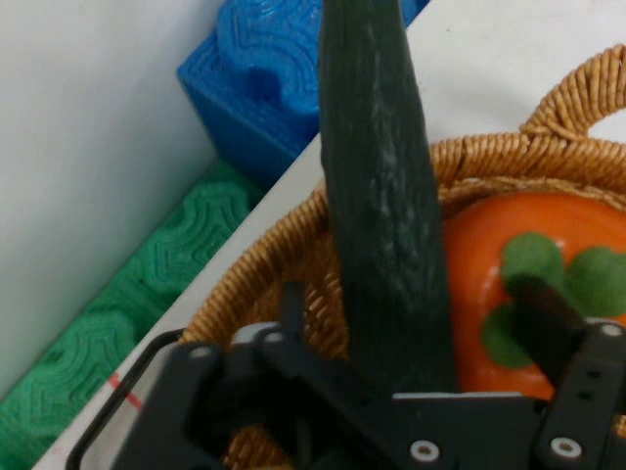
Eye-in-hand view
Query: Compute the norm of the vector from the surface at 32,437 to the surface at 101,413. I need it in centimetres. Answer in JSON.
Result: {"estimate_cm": 26}
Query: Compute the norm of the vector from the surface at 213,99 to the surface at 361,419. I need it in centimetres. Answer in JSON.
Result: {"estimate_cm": 37}
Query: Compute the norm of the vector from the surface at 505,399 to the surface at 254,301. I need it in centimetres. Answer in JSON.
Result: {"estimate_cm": 12}
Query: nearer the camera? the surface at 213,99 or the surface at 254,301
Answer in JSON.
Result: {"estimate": "surface at 254,301"}
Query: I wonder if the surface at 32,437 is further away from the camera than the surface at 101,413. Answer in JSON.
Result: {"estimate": true}
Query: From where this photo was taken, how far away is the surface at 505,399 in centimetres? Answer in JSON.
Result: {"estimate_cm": 12}
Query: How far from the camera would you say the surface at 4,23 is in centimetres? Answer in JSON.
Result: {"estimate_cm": 32}
